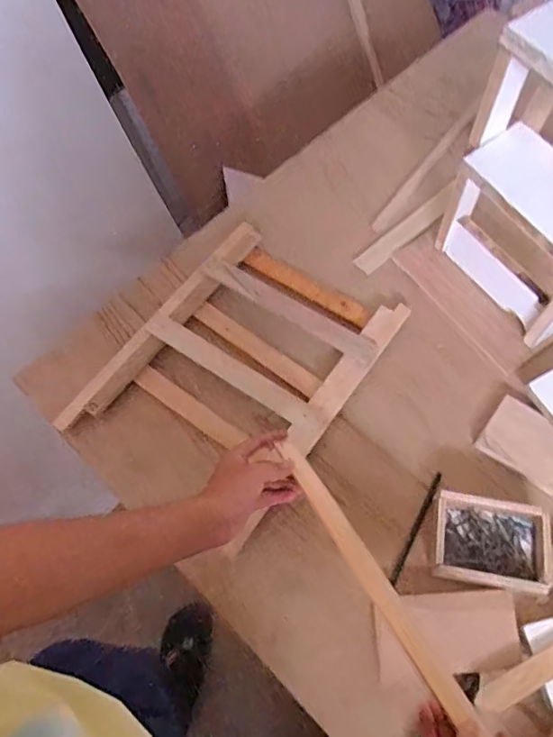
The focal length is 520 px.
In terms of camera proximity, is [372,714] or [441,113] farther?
[441,113]

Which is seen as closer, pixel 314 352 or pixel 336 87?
pixel 314 352

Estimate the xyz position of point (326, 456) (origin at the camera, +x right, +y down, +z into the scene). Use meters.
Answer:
(0.066, 0.117, 0.698)

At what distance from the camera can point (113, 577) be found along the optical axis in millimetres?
459

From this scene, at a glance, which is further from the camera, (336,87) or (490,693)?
(336,87)

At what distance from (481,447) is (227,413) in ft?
1.139

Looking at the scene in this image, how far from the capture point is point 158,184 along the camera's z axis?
135.1cm

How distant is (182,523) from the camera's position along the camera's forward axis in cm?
48.6

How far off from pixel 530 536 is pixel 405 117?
2.552ft

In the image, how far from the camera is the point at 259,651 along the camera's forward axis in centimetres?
61.8

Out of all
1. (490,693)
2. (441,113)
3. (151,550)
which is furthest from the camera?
(441,113)

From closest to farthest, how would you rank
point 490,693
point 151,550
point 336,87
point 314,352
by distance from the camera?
point 151,550 < point 490,693 < point 314,352 < point 336,87

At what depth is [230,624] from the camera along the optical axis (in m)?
0.627

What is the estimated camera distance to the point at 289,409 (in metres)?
0.718

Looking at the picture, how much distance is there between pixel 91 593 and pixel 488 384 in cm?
58.1

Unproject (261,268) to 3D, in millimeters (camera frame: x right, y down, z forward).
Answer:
(-24, -160, 841)

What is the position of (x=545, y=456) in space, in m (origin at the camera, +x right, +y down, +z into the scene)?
(0.351, 0.115, 0.684)

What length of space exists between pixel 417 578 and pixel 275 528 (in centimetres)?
18.0

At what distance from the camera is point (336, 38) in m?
1.465

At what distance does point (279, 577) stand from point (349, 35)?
4.829 ft

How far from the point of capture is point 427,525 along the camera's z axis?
665 millimetres

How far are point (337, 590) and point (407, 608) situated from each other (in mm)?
83

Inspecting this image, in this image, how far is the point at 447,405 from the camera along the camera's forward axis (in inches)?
29.12
